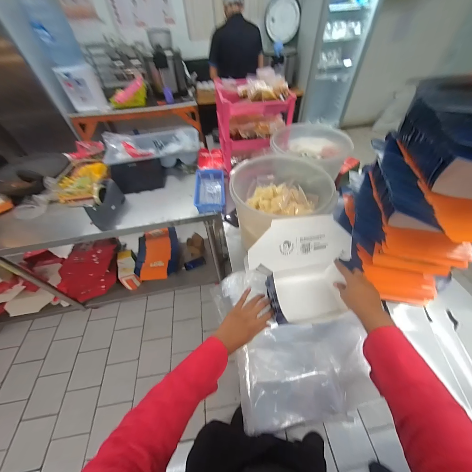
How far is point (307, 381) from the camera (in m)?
0.44
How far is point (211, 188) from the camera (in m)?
0.90
